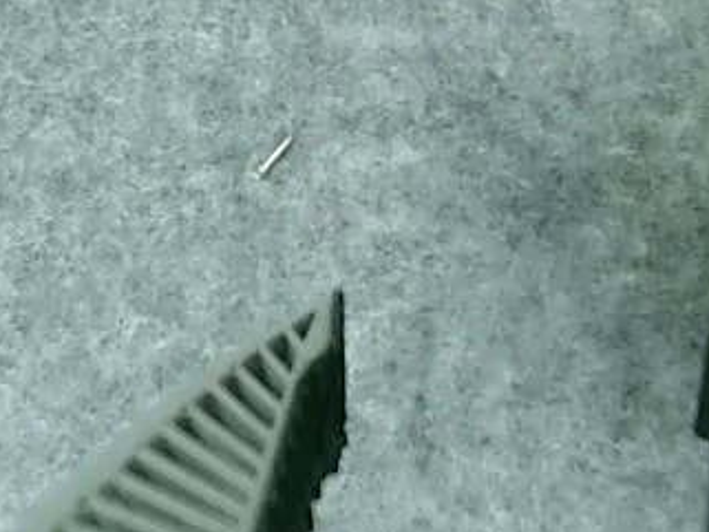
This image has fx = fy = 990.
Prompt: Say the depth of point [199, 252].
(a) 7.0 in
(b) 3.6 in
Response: a

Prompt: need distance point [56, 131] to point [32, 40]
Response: 0.7 in.

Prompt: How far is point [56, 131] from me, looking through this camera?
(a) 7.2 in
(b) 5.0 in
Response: a

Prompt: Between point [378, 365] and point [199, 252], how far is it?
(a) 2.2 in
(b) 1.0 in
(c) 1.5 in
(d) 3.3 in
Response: c

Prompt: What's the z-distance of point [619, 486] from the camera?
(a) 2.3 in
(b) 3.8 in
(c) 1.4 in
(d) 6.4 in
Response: d

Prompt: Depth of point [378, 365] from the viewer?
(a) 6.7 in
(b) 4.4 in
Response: a

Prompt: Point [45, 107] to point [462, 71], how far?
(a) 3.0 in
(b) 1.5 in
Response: a

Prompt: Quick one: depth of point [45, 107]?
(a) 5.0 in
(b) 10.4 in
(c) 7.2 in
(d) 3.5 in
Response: c

